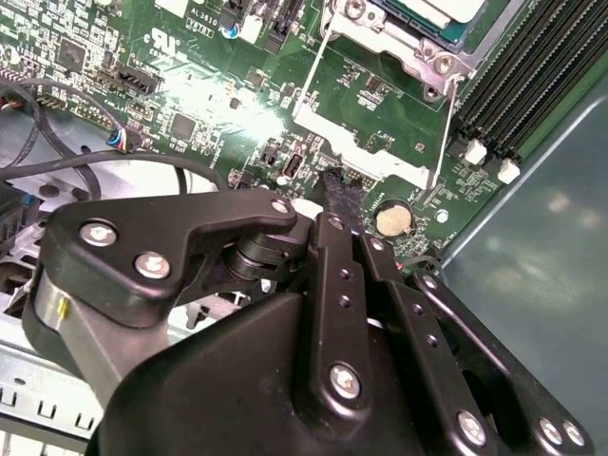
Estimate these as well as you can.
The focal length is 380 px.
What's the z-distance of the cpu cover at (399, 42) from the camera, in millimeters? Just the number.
161
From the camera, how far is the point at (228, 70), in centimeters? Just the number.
17.7
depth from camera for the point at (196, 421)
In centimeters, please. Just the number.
5.2
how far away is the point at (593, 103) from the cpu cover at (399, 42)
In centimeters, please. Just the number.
9.4
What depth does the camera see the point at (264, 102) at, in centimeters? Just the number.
18.4
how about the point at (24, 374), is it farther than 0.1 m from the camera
Yes
